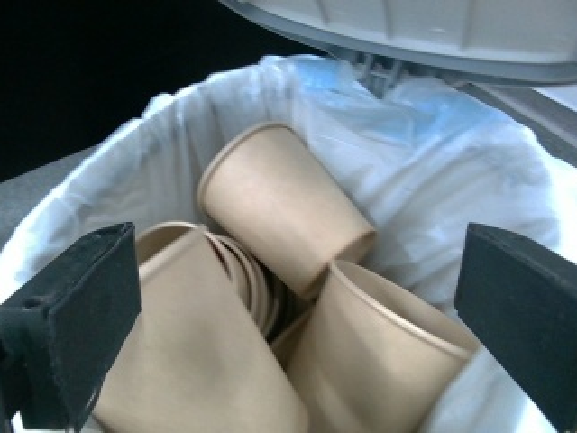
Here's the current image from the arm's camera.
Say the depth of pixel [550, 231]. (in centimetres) 14.3 cm.
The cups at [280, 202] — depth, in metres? 0.199 m.
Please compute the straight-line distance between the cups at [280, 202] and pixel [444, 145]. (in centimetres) 8.1 cm.
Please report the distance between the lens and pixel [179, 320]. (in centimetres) 12.7 cm.
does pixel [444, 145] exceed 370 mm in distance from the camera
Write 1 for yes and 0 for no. 0
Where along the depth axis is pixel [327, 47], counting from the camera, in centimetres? 20.9 cm.
